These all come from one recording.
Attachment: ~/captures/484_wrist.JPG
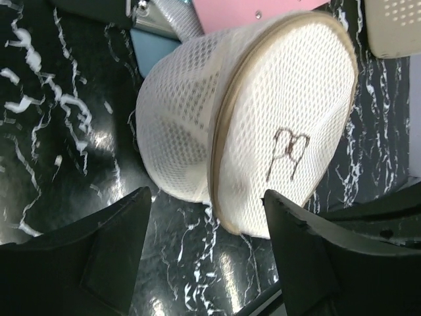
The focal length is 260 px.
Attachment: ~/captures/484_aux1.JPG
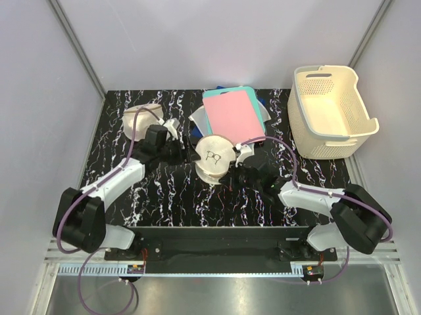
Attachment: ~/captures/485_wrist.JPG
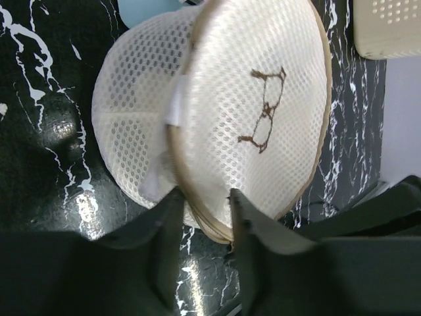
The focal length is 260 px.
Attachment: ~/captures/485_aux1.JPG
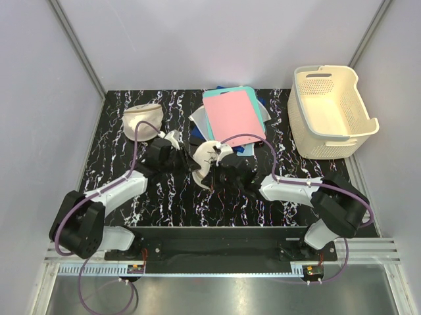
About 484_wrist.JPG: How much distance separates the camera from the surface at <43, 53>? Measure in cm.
19.1

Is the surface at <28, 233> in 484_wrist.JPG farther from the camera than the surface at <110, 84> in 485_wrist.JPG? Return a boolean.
true

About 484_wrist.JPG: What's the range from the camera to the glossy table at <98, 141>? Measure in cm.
22.0

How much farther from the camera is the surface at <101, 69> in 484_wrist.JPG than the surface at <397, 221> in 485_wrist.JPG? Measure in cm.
7.5

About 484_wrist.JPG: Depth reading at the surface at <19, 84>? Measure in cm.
18.6

